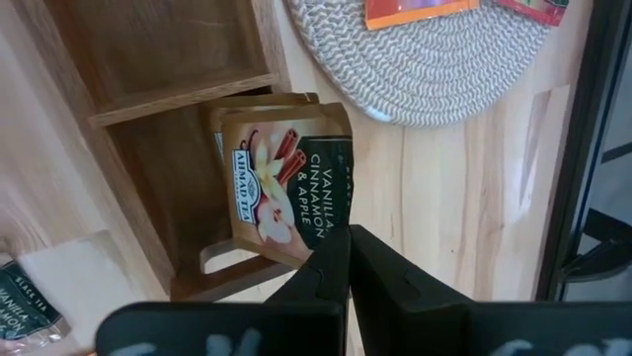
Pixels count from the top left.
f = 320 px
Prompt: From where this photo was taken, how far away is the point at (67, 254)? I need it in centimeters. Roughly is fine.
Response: Roughly 17 centimeters from the viewpoint.

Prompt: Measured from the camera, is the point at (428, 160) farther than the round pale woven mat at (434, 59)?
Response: yes

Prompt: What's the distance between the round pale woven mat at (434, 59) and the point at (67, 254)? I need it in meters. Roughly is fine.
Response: Estimated: 0.24 meters.

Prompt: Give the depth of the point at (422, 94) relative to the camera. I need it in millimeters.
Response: I'd say 204 millimeters.

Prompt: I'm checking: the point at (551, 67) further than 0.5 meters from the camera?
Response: no

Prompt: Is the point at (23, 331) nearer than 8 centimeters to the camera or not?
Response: no

